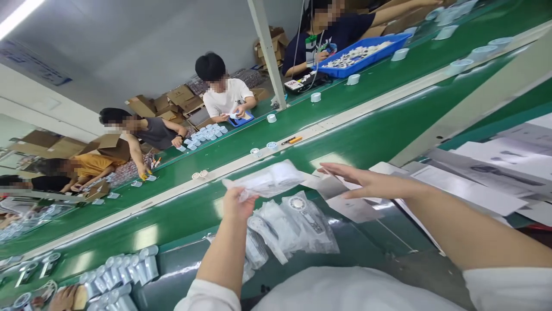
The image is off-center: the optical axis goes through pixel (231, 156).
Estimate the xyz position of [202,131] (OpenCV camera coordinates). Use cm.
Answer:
(-24.3, -28.1, 115.0)

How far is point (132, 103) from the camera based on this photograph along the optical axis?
292.9 centimetres

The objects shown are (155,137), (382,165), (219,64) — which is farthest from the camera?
(155,137)

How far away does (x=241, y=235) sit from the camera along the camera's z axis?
0.308m

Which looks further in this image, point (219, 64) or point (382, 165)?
point (219, 64)

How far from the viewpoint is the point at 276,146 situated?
751 millimetres

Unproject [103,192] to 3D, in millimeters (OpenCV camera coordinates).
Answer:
(-1192, 448, 1262)

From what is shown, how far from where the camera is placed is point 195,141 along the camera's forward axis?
1108mm

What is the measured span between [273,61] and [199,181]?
954 mm

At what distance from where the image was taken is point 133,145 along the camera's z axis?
1223mm

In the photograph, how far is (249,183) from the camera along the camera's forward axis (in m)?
0.335

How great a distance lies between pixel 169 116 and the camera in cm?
305.7

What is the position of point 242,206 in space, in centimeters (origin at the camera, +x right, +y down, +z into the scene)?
(2.7, 15.9, 32.7)

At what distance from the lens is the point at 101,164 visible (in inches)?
61.28

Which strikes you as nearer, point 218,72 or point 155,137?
point 218,72

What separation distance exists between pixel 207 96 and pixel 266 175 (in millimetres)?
1160

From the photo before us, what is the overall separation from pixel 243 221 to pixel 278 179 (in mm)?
158

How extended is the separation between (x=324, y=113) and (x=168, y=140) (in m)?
1.391

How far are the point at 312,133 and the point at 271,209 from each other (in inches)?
22.68

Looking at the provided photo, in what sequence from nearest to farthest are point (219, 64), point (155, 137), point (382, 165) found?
point (382, 165)
point (219, 64)
point (155, 137)

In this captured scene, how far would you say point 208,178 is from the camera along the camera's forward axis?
84.0 cm

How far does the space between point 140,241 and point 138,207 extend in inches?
187.70
